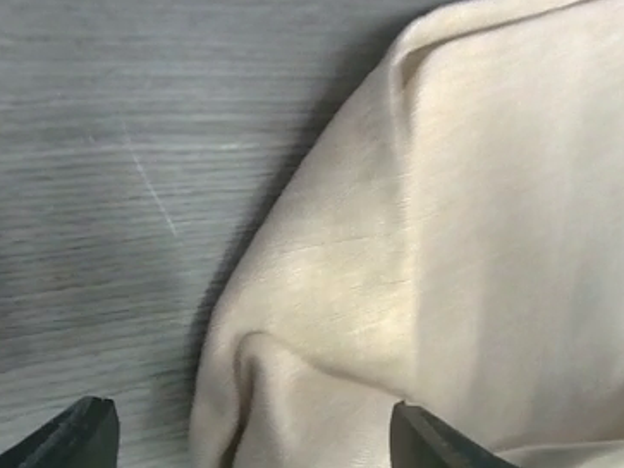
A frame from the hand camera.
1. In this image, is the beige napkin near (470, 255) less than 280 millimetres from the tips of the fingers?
yes
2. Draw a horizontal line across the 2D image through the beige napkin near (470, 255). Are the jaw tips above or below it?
below
